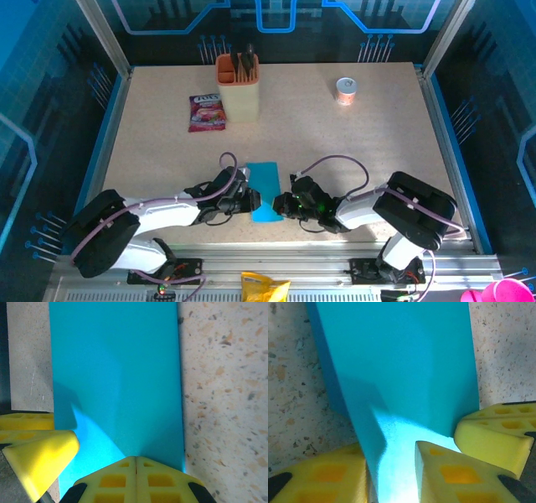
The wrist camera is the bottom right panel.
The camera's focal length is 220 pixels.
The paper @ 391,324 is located 5.7 centimeters from the end effector's fingertips.
